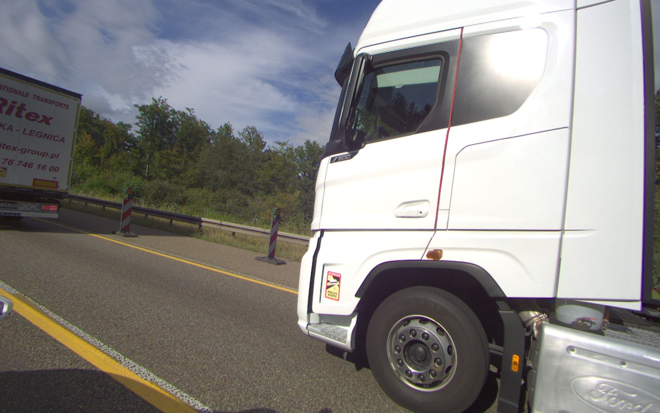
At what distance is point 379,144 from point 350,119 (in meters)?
0.34

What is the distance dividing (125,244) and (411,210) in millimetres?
9088

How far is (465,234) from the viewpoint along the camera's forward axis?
105 inches

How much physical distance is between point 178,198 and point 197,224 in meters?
17.5

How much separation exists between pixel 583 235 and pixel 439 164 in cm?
109

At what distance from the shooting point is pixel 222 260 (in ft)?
28.6

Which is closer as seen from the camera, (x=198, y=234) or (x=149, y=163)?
(x=198, y=234)

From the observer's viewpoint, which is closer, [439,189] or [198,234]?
[439,189]

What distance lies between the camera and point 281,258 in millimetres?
10324

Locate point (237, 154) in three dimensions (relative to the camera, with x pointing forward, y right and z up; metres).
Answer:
(73.46, -20.48, 12.88)

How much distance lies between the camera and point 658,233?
205 centimetres

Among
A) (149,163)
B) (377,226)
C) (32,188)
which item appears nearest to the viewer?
(377,226)

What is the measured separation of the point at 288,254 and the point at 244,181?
59.1 metres

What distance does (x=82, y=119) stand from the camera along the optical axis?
387 inches

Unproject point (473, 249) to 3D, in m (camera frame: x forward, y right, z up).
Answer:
(2.59, 1.08, -0.25)

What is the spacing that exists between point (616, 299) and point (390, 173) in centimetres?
177

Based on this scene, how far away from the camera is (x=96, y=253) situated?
7526 millimetres

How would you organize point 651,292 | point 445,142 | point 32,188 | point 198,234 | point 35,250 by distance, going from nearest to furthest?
point 651,292
point 445,142
point 35,250
point 32,188
point 198,234

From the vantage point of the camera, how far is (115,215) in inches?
657

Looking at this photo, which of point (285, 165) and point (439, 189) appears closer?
point (439, 189)

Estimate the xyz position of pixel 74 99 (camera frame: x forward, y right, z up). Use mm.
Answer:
(9712, -7351, 3191)

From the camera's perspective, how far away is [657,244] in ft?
6.70

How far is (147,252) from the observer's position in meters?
8.57
